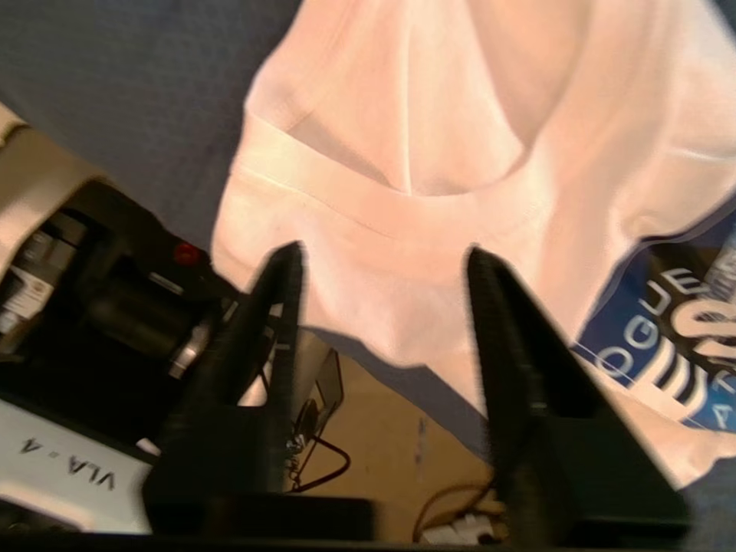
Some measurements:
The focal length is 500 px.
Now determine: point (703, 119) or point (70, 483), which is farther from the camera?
point (70, 483)
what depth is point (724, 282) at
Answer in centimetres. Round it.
22
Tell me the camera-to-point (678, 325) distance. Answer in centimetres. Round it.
24
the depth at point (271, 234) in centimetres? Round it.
21
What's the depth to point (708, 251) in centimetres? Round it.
21
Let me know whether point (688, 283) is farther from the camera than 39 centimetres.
no
